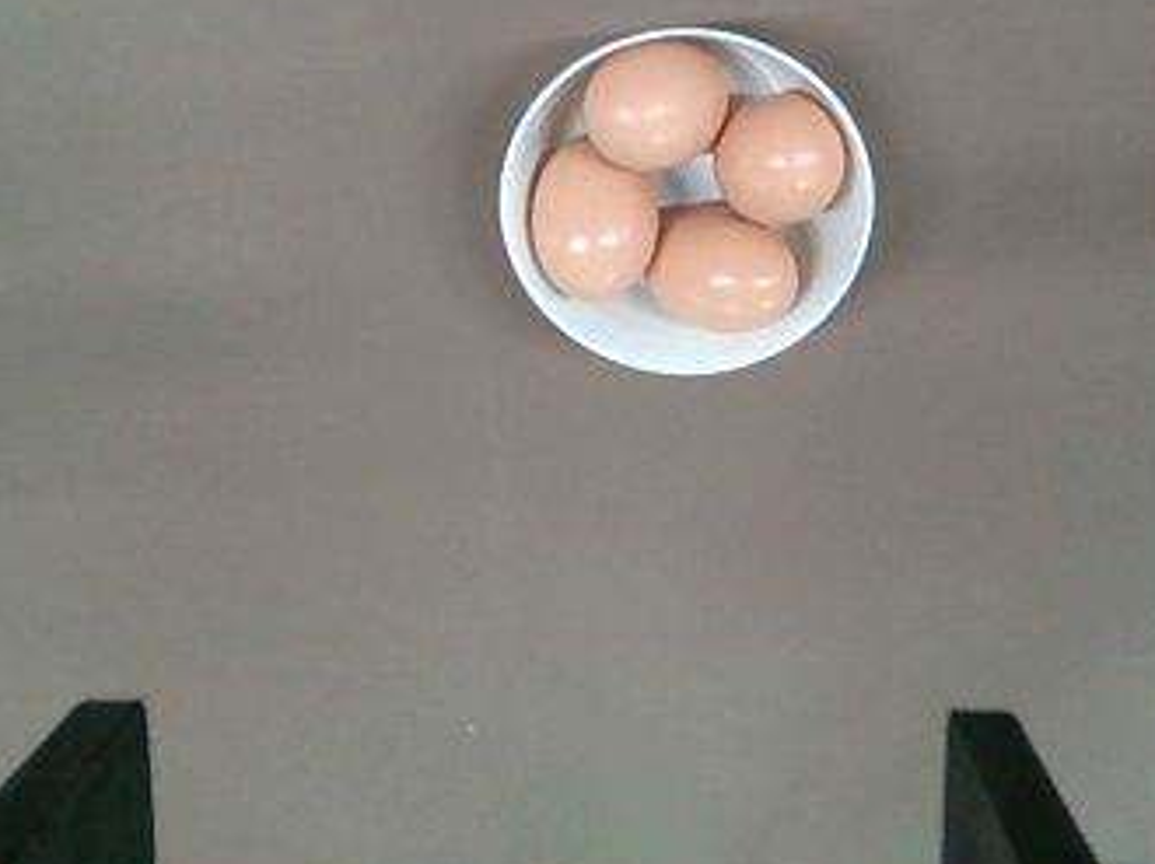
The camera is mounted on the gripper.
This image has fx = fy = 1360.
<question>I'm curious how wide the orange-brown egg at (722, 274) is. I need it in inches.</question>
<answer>I'd say 1.8 in.</answer>
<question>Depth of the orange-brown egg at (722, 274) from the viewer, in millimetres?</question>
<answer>Around 439 mm.</answer>
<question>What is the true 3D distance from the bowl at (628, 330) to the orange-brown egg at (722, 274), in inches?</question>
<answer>The distance is about 1.6 in.</answer>
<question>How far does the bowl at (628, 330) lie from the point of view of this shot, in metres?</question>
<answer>0.458 m from the camera.</answer>
